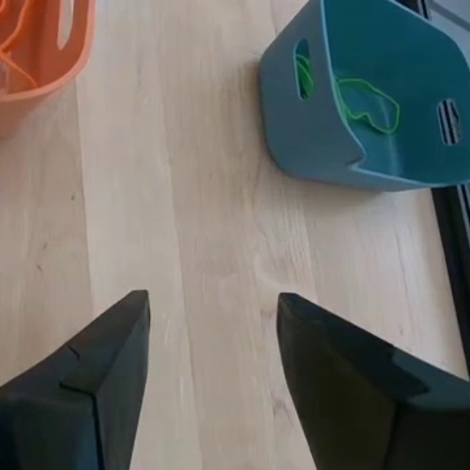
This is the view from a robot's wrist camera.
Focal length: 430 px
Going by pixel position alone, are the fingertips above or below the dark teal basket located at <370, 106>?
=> below
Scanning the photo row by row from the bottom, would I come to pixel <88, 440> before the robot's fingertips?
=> yes
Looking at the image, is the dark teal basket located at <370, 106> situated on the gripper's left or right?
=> right
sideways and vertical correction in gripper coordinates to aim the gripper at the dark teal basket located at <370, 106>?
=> right: 13.3 centimeters and up: 3.7 centimeters
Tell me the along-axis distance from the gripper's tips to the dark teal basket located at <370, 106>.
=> 23.3 centimeters
